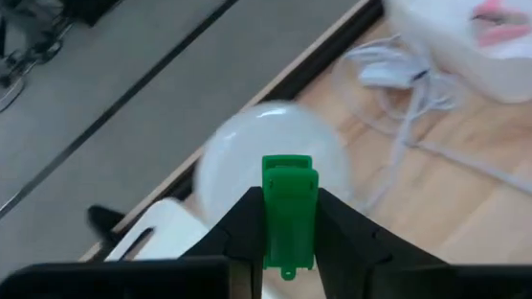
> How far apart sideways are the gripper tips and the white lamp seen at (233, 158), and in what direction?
0.03 m left
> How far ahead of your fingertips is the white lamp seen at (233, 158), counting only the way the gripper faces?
0.07 m
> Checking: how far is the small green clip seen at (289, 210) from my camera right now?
0.09 m
